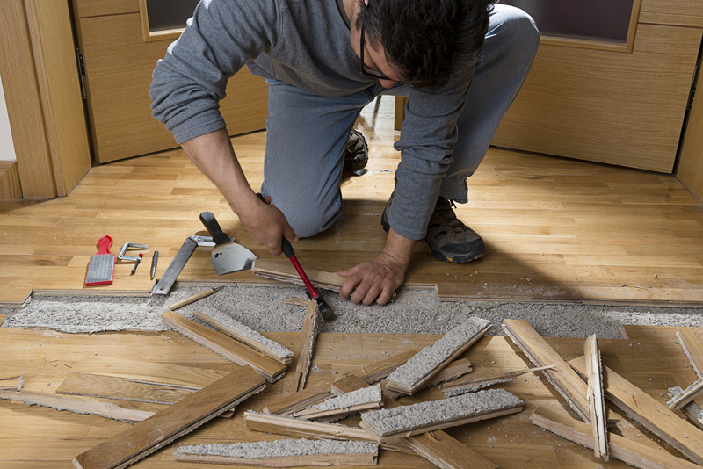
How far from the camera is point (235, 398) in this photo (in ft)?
4.47

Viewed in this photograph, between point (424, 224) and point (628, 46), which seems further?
point (628, 46)

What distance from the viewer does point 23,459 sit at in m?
1.24

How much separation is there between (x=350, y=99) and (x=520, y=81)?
57 cm

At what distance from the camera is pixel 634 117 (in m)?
2.60

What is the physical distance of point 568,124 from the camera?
272 cm

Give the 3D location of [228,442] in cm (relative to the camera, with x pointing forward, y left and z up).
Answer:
(130, 26, -44)

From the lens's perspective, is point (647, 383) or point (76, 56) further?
point (76, 56)

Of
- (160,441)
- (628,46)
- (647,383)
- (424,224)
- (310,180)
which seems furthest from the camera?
(628,46)

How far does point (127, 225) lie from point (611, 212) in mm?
1794

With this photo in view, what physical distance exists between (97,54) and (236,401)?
1.72 m

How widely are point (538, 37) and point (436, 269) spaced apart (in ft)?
2.77

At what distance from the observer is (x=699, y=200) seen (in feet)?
7.98

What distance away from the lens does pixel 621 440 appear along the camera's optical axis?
4.28 ft

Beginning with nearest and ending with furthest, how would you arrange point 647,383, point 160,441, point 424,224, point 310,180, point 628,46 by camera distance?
point 160,441
point 647,383
point 424,224
point 310,180
point 628,46

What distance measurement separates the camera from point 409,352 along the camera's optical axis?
1.55 metres

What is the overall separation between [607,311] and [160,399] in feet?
4.13

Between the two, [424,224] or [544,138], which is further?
[544,138]

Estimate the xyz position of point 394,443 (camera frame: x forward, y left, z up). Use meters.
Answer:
(1.29, -0.09, -0.44)

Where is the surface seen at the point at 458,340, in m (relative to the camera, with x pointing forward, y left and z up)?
(1.56, -0.27, -0.27)

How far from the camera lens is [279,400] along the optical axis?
139 centimetres

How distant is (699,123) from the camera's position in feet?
8.07

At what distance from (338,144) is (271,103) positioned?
10.6 inches
